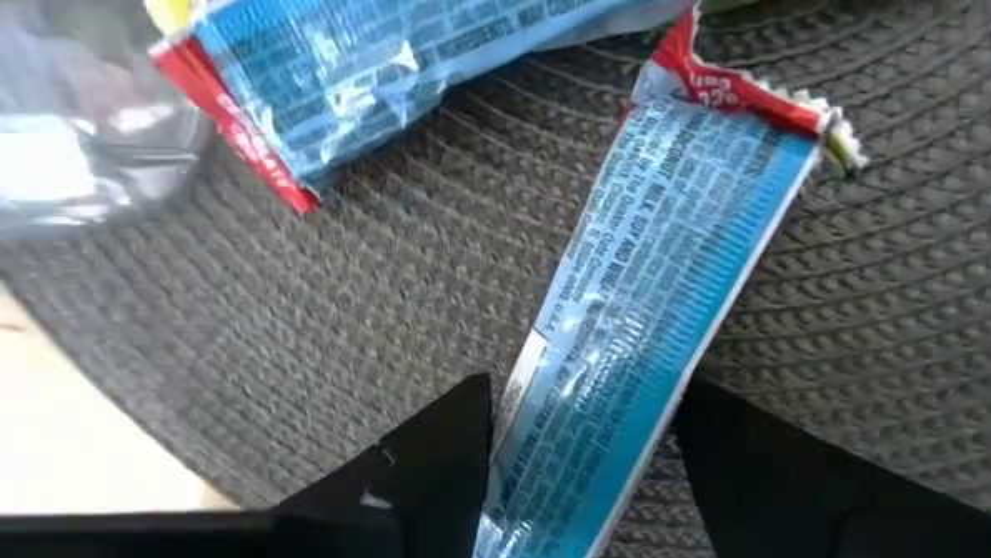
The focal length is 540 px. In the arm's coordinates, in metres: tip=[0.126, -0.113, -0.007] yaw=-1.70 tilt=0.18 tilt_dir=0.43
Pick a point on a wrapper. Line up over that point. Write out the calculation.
Wrapper: at (105, 132)
Where the gripper would land: (587, 398)
Error right in the image: about -0.095 m
Error up in the image: about 0.053 m
Image right, in the arm's axes = (cos(yaw), sin(yaw)) = (cos(-1.70), sin(-1.70)) = (-0.129, -0.992)
Image up, in the arm's axes = (-sin(yaw), cos(yaw)) = (0.992, -0.129)
Move = error right * image right + error up * image up = -0.095 * (-0.129, -0.992) + 0.053 * (0.992, -0.129) = (0.065, 0.087) m
Target = tip + move = (0.126, -0.113) + (0.065, 0.087) = (0.191, -0.026) m
Length of the move = sqrt(0.065^2 + 0.087^2) = 0.109 m
Lined up before the move (within 0.02 m)? 0.109 >= 0.02, so no
